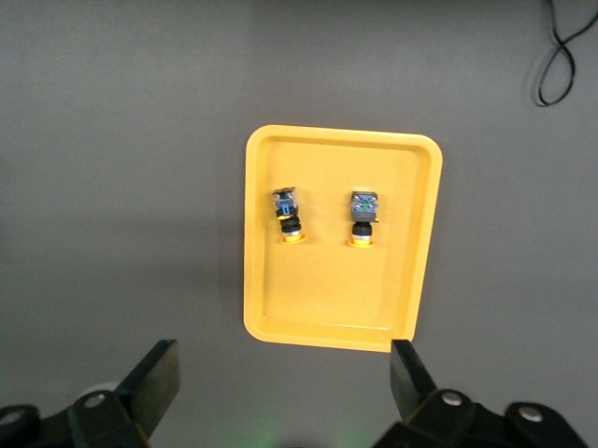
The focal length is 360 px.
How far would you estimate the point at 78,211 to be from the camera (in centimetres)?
56.6

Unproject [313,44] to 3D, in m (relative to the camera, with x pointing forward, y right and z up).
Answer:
(0.476, 0.016, 0.240)

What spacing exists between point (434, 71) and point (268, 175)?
0.263m

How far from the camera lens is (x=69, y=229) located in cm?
57.6

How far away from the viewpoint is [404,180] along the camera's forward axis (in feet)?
1.685

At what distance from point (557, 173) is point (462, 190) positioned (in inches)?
5.06

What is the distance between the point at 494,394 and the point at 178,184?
618 mm

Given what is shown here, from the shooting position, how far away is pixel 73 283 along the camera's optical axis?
1.973 feet

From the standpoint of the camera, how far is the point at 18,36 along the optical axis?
0.500 m

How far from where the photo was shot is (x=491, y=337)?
573mm

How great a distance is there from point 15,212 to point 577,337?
36.01 inches

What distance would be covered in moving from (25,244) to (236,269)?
1.160 feet

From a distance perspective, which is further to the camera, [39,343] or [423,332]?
[39,343]

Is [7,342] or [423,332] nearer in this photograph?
[423,332]

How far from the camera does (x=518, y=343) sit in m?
0.573

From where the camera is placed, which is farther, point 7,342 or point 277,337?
point 7,342

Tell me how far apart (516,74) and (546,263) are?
0.276m

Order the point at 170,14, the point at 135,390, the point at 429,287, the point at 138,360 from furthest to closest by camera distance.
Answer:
the point at 138,360 > the point at 429,287 > the point at 170,14 > the point at 135,390

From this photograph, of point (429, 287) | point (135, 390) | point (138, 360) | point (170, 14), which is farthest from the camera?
point (138, 360)

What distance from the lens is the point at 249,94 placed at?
0.499 metres

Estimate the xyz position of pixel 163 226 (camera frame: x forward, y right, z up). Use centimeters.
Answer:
(56.2, -21.5, -0.1)

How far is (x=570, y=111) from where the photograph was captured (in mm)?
475

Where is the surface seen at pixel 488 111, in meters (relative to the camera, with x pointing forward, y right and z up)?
(0.482, 0.251, 0.153)
